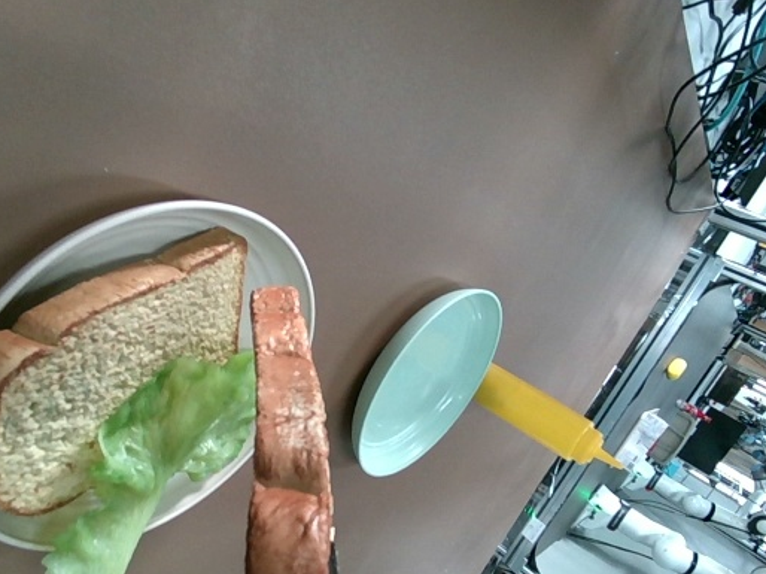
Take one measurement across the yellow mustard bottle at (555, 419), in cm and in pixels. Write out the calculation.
Actual size ~ 4.5 cm
Edge pixels: (541, 443), (564, 406)
Apparent size = sqrt((564 - 541)**2 + (443 - 406)**2) = 44 px
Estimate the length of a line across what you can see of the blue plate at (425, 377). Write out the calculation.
Actual size ~ 18.9 cm
Edge pixels: (361, 464), (488, 291)
Apparent size = sqrt((488 - 361)**2 + (464 - 291)**2) = 215 px
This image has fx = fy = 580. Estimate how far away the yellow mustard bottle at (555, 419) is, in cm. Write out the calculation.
Depth = focal length * actual size / apparent size = 580 * 4.5 / 44 = 59.3 cm
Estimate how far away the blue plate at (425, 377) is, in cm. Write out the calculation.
Depth = focal length * actual size / apparent size = 580 * 18.9 / 215 = 51.0 cm
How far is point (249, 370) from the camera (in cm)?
29.5
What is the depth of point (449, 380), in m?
0.579
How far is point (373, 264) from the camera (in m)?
0.399
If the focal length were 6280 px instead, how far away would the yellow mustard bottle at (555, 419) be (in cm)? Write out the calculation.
Depth = focal length * actual size / apparent size = 6280 * 4.5 / 44 = 642.3 cm
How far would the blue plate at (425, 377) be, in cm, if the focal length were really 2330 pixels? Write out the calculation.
Depth = focal length * actual size / apparent size = 2330 * 18.9 / 215 = 204.8 cm
